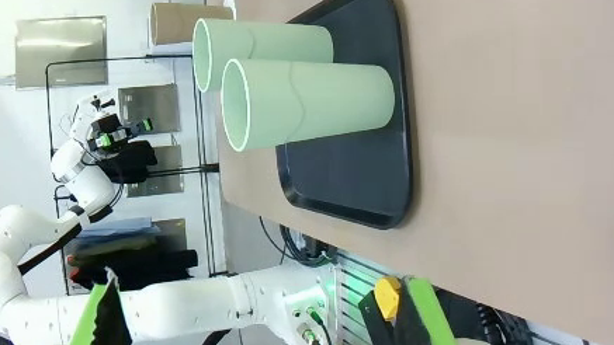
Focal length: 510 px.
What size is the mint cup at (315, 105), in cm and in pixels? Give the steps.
Real span ≈ 17.2 cm
Endpoints: (222, 105), (394, 105)
Span in the image = 394 - 222 = 172 px
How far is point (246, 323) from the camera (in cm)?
97.2
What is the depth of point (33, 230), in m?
1.036
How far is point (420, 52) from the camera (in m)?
0.450
